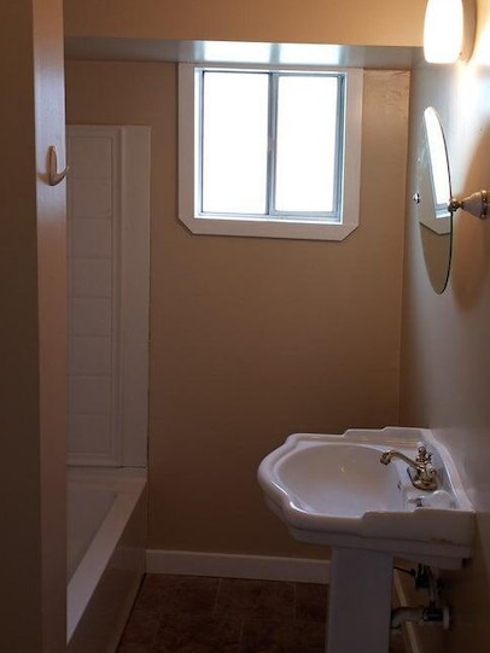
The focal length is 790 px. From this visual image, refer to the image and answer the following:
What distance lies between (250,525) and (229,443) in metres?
0.36

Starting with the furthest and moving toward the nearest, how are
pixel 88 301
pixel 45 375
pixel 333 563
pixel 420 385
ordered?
pixel 88 301 > pixel 420 385 > pixel 333 563 > pixel 45 375

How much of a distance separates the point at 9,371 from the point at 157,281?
1484 mm

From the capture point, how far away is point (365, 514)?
198 cm

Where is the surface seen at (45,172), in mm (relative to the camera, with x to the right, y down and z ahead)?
(-438, -339, 1718)

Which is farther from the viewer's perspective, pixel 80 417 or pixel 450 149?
pixel 80 417

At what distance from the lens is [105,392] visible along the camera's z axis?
329 cm

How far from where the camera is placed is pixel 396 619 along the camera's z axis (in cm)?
222

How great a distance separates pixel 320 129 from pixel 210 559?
183 cm

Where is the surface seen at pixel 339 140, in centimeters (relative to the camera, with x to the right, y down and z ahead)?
(39, -77, 320)

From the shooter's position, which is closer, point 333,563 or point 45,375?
point 45,375

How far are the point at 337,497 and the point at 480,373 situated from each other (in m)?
0.69

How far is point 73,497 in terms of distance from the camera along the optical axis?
3258 millimetres

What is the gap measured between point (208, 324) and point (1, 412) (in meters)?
1.51

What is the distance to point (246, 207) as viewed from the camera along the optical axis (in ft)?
10.9

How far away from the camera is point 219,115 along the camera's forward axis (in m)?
3.23

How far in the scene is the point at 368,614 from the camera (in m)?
2.19

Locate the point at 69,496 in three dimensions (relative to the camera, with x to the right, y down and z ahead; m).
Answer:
(-0.71, 0.68, 3.27)

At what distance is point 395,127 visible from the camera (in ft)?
9.97

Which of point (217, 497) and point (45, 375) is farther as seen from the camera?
point (217, 497)

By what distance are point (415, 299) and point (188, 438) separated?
3.62 ft

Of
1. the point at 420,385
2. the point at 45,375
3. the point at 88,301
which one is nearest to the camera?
the point at 45,375

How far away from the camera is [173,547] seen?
3.37m
